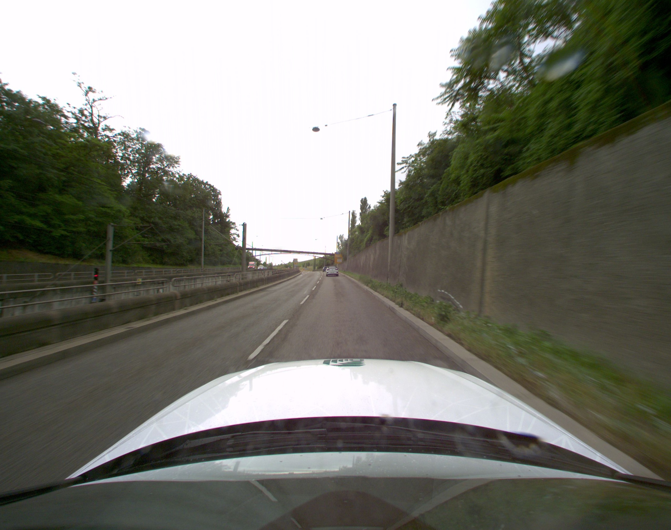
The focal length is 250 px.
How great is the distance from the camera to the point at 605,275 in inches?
126

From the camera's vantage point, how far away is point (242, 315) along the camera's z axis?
7908mm

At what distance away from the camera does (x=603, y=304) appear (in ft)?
10.4

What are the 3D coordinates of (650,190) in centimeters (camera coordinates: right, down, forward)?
(346, -81, 280)

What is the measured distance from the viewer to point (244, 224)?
1603 centimetres

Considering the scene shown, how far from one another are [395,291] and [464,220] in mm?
4945

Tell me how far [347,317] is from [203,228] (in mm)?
47748

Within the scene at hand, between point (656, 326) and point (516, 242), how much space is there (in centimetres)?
244

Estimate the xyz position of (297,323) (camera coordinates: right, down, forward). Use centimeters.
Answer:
(-116, 160, 683)

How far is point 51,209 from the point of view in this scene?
2122cm

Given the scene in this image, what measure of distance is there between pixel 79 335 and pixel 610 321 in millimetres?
8780

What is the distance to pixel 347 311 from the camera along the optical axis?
8405 mm

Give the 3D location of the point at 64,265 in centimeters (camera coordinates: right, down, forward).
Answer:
(-2306, 19, 2099)

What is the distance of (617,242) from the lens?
3085mm

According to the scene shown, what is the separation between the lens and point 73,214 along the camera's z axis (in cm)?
2691

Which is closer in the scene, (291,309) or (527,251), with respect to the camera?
(527,251)

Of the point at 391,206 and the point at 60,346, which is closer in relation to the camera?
the point at 60,346

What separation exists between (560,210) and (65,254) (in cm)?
3366

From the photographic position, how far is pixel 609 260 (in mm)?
3155

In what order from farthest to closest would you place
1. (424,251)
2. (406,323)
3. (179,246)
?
(179,246), (424,251), (406,323)

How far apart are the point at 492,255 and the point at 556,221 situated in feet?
5.43

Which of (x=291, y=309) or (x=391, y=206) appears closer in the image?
(x=291, y=309)

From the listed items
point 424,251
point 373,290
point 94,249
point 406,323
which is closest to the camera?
point 406,323
